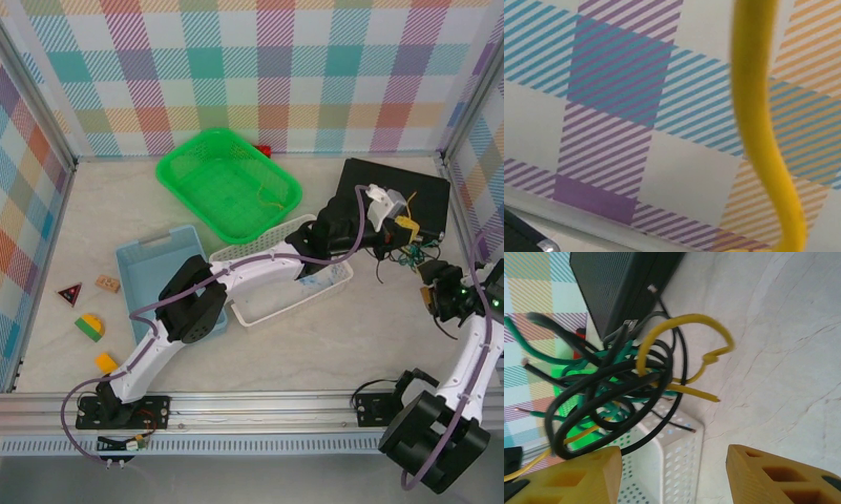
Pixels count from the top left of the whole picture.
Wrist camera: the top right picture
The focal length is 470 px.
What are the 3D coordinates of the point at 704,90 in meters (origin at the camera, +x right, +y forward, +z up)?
(0.029, 0.416, 0.031)

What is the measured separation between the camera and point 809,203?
44.0cm

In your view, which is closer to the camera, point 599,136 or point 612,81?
point 612,81

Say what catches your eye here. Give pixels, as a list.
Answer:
- yellow cable (752, 51)

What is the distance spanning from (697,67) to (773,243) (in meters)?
0.200

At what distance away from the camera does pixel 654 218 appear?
19.68 inches

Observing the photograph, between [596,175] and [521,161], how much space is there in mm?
81

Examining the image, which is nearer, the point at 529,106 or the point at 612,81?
the point at 612,81

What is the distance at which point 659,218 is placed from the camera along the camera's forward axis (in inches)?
19.60

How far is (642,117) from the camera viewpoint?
447mm

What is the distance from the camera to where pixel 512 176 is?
52.5 cm

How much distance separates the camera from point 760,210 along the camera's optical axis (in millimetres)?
460

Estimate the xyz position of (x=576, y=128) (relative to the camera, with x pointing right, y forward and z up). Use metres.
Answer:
(-0.092, 0.474, -0.002)

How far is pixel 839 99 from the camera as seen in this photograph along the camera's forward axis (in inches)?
15.11

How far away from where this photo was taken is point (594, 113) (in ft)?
1.508

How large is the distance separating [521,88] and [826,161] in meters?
0.295

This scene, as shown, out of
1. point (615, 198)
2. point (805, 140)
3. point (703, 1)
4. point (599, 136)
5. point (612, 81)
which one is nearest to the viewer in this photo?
point (703, 1)

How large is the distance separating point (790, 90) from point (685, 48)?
0.097m
